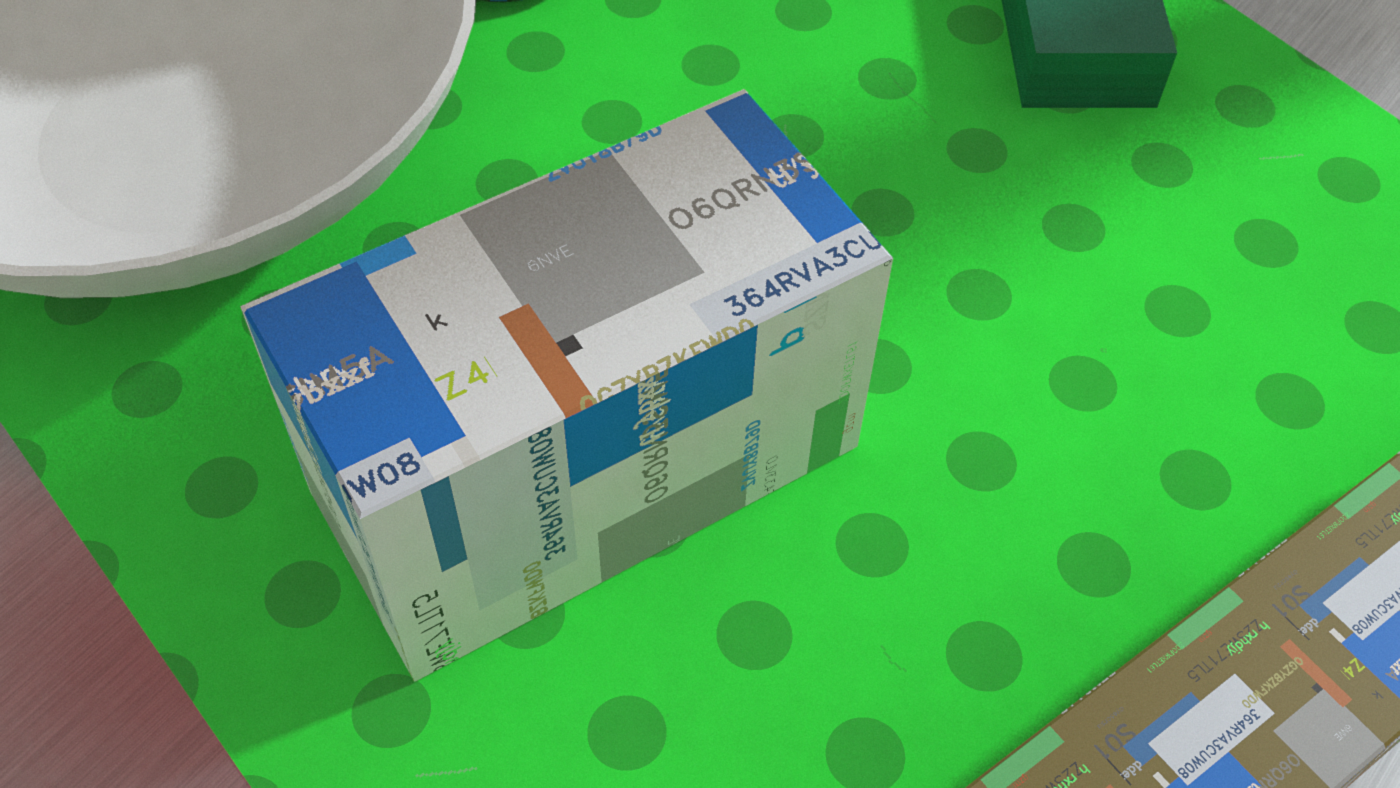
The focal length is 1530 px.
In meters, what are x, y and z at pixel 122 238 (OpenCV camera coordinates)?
(-0.161, -0.043, 0.428)

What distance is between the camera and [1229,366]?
415mm

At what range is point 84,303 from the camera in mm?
420

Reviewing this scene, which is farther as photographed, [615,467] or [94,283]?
[94,283]

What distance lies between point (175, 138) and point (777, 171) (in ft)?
0.661

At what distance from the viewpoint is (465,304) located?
1.063 ft

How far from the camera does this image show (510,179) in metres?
0.448

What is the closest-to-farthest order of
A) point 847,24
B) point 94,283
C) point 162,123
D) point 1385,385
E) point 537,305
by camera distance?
1. point 537,305
2. point 94,283
3. point 1385,385
4. point 162,123
5. point 847,24

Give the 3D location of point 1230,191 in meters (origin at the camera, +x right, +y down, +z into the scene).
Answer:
(0.156, -0.059, 0.450)

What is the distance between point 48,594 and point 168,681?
4.0 cm

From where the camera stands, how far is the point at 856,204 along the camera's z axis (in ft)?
1.460

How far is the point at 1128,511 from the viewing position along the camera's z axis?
0.388 m

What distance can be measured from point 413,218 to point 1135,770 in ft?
0.814

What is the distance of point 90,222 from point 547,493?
18.7 centimetres

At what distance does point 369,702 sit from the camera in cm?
35.6

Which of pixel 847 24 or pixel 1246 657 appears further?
pixel 847 24

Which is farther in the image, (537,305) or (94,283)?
(94,283)

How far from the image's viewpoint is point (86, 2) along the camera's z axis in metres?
0.472

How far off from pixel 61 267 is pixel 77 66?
132mm

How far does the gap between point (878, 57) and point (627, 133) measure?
0.278ft

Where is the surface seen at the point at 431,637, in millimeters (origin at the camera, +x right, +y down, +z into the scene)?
(-61, 55, 347)

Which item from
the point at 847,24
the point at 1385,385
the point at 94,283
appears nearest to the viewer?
the point at 94,283

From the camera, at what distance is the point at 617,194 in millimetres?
342
